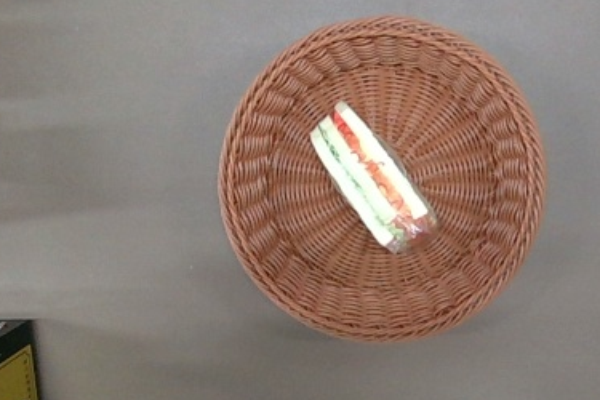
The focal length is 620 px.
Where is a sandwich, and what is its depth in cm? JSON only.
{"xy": [370, 178], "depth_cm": 51.7}
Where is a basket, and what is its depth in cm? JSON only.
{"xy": [280, 263], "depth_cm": 59.7}
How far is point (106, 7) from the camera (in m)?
0.588
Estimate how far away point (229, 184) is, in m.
0.561
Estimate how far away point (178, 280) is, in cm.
63.1
